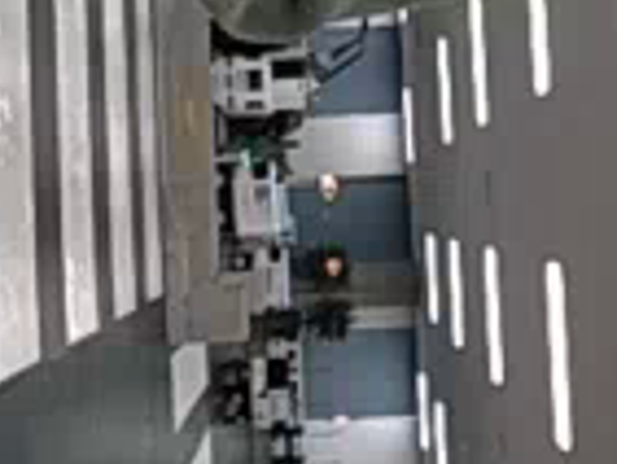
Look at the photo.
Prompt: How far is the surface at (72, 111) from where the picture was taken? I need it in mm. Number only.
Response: 4257

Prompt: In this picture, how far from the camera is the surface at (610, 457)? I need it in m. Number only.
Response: 5.598

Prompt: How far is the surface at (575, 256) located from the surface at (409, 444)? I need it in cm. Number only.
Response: 420.4

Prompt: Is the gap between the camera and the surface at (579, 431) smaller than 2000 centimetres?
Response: Yes

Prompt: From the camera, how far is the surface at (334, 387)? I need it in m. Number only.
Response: 9.598

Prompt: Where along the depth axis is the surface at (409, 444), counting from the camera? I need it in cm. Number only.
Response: 972.1

